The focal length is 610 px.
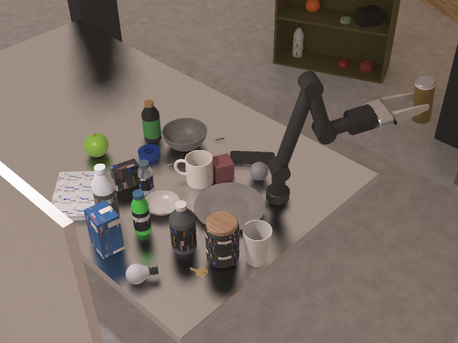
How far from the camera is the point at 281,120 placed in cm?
325.9

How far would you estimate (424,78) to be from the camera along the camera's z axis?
1.65m

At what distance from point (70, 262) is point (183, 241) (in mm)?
596

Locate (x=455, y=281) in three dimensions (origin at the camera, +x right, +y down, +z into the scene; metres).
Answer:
(0.885, 0.429, 2.400)

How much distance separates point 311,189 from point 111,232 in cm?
61.1

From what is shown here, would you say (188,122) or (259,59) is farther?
(259,59)

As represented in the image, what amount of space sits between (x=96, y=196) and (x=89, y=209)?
0.07 metres

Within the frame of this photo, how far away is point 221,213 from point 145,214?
0.22 metres

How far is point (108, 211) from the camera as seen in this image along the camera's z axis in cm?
159.0

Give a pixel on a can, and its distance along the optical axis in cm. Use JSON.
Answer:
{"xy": [424, 98], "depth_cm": 165.2}

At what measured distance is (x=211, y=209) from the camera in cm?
176.7

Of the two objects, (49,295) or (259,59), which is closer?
(49,295)

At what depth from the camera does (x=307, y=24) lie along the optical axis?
145.74 inches

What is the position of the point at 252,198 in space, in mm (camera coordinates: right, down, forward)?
(70, 78, 1792)

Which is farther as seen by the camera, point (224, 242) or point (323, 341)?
point (323, 341)

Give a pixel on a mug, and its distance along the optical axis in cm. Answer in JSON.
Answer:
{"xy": [197, 174], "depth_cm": 180.5}

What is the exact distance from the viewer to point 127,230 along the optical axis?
5.616 feet

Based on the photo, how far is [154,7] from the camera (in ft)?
14.28

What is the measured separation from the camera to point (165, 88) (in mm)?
2280
